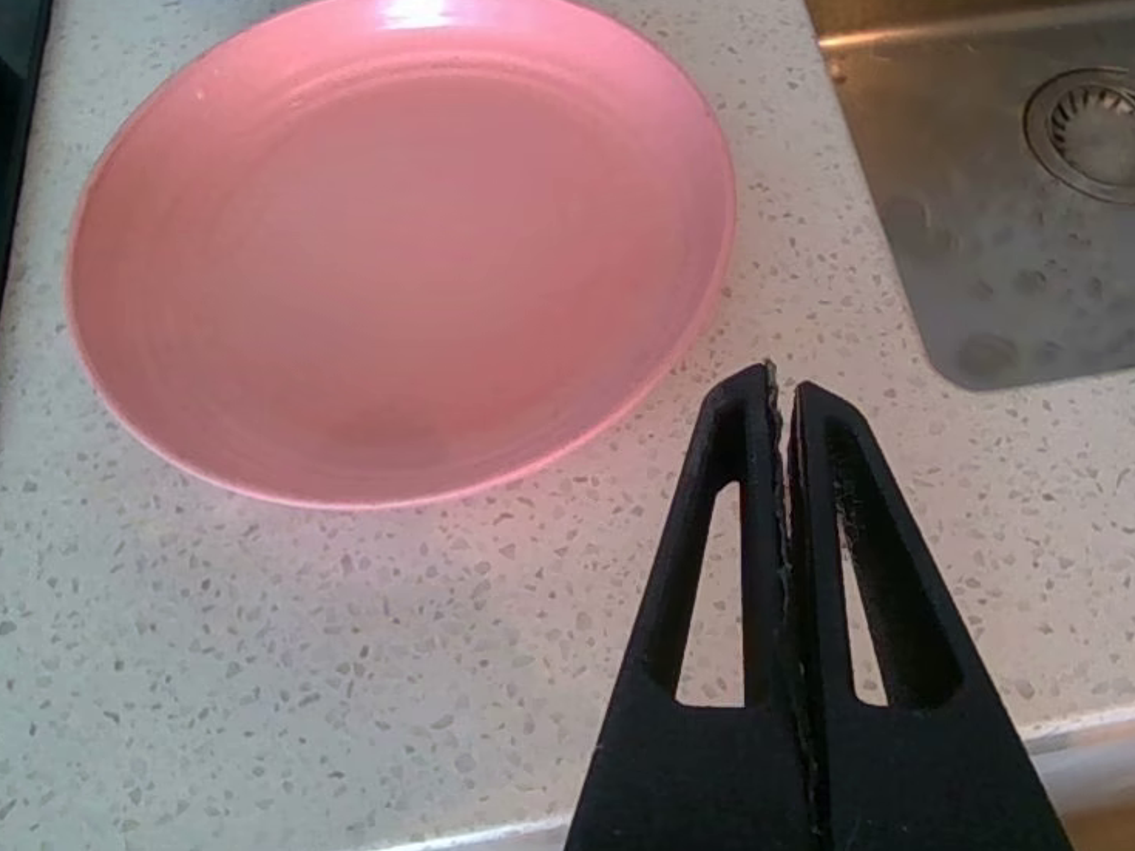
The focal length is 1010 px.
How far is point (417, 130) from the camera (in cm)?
36.3
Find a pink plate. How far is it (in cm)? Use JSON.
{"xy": [400, 249], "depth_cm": 34.4}
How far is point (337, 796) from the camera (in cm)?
25.9
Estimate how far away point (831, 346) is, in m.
0.323
